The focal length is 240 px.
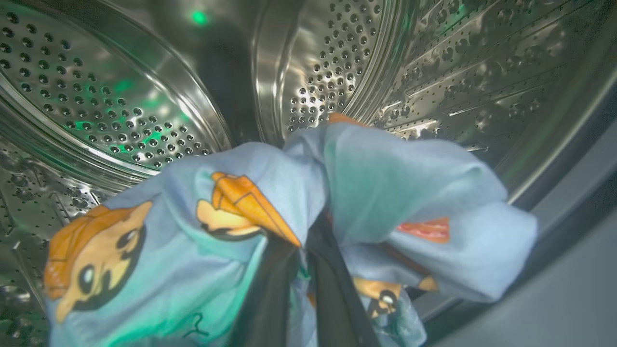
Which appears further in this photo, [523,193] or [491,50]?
[491,50]

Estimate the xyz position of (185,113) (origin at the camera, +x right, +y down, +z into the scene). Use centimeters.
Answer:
(-16.5, -7.3, 31.8)

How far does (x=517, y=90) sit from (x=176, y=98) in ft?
1.22

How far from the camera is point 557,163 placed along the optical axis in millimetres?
108

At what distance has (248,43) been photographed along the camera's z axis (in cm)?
27.2

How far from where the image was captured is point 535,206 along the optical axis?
4.53 inches

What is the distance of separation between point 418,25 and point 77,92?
434 millimetres

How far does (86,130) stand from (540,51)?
50.2cm

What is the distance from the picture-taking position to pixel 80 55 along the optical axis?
0.25 metres

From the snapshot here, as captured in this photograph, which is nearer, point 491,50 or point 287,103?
point 491,50

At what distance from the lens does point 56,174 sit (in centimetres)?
27.6

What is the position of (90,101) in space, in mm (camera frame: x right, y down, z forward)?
(-271, -81, 282)

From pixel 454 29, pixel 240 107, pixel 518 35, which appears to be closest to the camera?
pixel 518 35

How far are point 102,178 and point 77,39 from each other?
7.11 inches

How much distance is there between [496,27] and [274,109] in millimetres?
266

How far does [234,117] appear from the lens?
331 millimetres

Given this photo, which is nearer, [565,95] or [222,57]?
[565,95]

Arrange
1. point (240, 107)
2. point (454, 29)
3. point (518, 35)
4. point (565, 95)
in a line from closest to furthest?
point (565, 95)
point (518, 35)
point (454, 29)
point (240, 107)

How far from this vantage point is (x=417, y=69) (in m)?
0.31

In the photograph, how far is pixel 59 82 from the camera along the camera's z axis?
0.26 metres

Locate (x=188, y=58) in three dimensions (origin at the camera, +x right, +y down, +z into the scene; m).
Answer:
(-0.136, -0.124, 0.265)

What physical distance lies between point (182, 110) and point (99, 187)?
156 millimetres

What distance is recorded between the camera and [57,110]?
0.27 metres
